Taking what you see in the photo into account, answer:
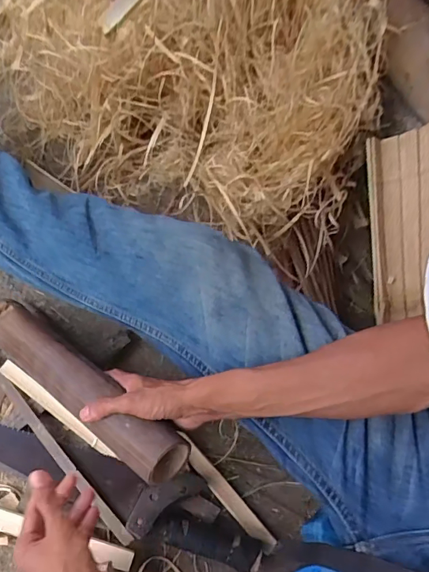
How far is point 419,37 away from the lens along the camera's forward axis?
0.796 metres

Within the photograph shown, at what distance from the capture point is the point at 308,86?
0.793m

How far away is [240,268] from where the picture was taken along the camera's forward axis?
0.545m

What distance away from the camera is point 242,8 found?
80.1 centimetres

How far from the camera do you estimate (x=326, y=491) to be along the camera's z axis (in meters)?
0.440

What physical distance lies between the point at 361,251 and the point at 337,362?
17.74 inches

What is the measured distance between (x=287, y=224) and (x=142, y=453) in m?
0.431

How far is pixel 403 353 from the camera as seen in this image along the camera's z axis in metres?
0.431

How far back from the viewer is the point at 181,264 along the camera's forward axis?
554 millimetres

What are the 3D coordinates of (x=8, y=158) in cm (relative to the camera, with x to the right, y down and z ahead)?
(-30.5, -16.9, 69.8)

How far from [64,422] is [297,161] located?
0.487 m

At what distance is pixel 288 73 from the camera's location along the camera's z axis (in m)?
0.770

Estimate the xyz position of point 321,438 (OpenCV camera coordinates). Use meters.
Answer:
(0.105, 0.162, 0.471)

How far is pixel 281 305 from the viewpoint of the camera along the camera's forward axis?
20.71 inches

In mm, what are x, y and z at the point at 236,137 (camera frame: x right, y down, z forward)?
(16, -191, 786)

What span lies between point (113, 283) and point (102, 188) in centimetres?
29.2
